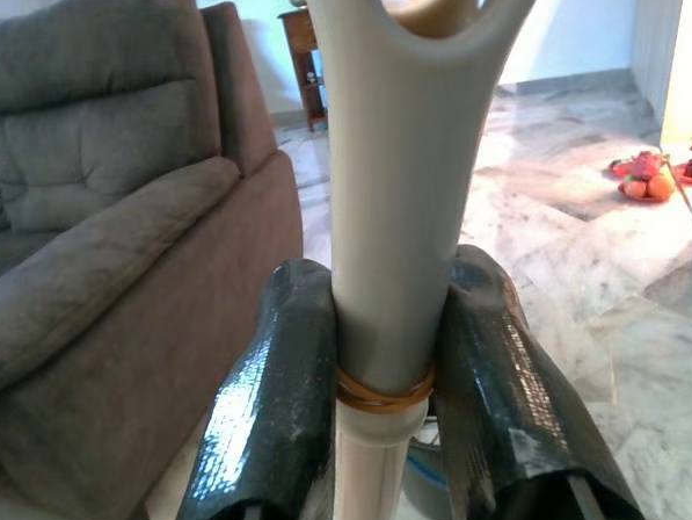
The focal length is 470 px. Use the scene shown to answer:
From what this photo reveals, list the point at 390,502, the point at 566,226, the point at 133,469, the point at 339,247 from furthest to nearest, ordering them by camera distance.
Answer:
the point at 566,226
the point at 133,469
the point at 390,502
the point at 339,247

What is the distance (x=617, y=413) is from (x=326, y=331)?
1.011 metres

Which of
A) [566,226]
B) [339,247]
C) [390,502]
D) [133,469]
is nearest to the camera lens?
[339,247]

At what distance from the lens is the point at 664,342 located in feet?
3.325

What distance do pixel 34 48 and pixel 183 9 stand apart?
351 mm

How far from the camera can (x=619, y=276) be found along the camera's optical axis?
120.3 cm

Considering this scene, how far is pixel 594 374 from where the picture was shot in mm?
973

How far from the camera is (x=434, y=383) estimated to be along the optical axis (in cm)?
8.8

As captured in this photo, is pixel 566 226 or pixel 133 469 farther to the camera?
pixel 566 226

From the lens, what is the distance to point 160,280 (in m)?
0.820

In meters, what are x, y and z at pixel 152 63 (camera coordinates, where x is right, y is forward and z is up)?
(-0.384, 0.933, 0.390)

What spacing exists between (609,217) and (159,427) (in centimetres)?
134.2

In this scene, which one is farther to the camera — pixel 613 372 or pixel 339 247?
pixel 613 372

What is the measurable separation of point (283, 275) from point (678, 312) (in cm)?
125.5

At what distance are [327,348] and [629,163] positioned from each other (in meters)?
1.806

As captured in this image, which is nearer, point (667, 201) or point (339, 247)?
point (339, 247)

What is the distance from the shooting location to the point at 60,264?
795 millimetres

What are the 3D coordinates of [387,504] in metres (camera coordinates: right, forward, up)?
(0.011, 0.124, -0.064)

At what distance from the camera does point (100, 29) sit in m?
0.930

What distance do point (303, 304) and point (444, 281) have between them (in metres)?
0.023

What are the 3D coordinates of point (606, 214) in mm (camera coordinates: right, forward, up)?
(804, 1444, 142)

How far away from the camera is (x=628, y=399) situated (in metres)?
0.914

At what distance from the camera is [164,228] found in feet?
2.783
